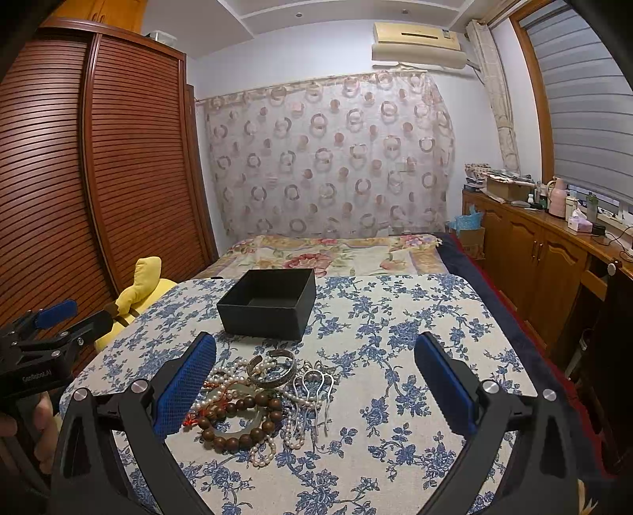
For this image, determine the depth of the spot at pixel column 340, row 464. 16.8 centimeters
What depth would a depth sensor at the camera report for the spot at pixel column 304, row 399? 23.8 centimeters
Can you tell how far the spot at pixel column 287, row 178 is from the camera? 213.6 centimeters
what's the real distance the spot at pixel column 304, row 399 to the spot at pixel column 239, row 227 234.1 centimeters
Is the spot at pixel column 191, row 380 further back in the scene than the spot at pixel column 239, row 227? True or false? false
